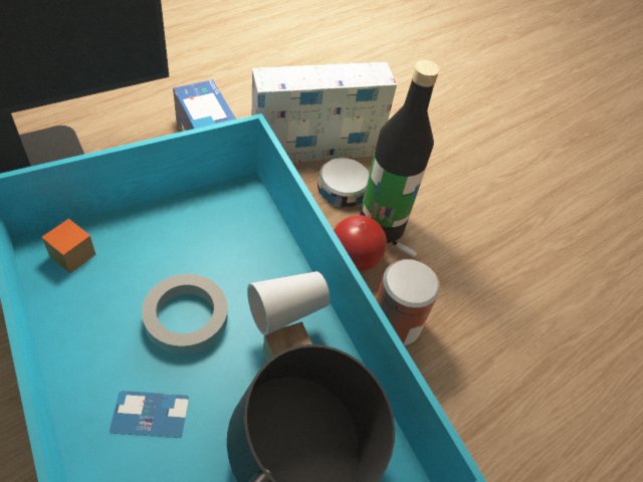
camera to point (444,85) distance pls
122 centimetres.

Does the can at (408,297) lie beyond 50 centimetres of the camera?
Yes.

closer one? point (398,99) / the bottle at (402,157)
The bottle at (402,157).

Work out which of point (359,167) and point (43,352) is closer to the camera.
Point (43,352).

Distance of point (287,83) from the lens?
92 centimetres.

